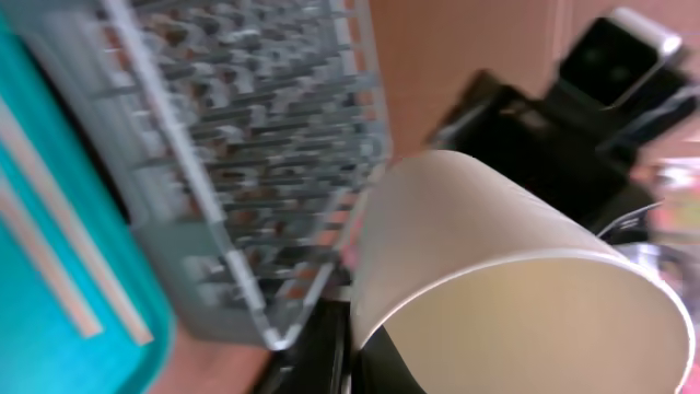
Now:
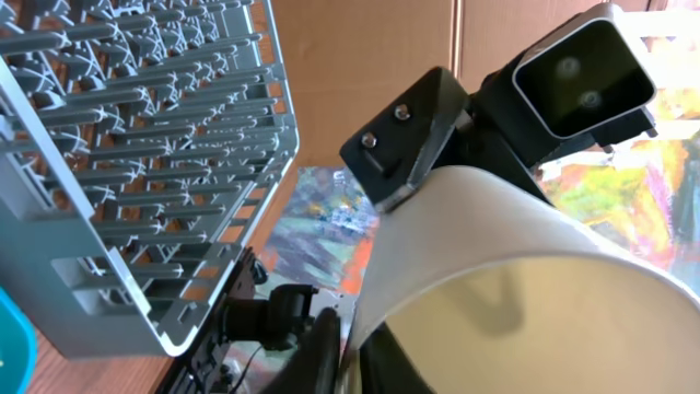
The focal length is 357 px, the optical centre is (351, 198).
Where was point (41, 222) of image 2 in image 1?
[177, 224]
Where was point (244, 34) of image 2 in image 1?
[338, 45]
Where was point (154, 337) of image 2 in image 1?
[258, 332]
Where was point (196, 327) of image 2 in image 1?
[296, 325]
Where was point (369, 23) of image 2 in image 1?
[464, 25]
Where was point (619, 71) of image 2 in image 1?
moved
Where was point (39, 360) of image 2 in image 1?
[171, 340]
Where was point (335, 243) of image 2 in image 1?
hidden
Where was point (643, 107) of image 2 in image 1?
moved
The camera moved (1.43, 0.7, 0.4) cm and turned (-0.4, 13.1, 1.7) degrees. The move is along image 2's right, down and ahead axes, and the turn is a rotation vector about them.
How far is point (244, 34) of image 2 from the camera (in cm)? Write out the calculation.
In image 1: (338, 45)
Lens distortion: small
With the camera's turn undone = (338, 45) rotated by (0.4, -13.1, -1.7) degrees = (249, 38)
Disparity in x = 249 − 244 = 5 px, too small to triangulate
Depth ≈ 56.7 cm
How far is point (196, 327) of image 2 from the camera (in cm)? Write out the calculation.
In image 1: (296, 325)
Lens distortion: small
With the camera's turn undone = (296, 325) rotated by (0.4, -13.1, -1.7) degrees = (212, 333)
Disparity in x = 212 − 196 = 16 px
Pixels from centre = 212 − 351 = -139 px
Depth = (focal length × move right − pixels from centre × move ahead) / disparity = (357 × 1.43 − (-139) × 0.4) / 16 = (510.51 − (-55.6)) / 16 = 566.11 / 16 = 35.4 cm
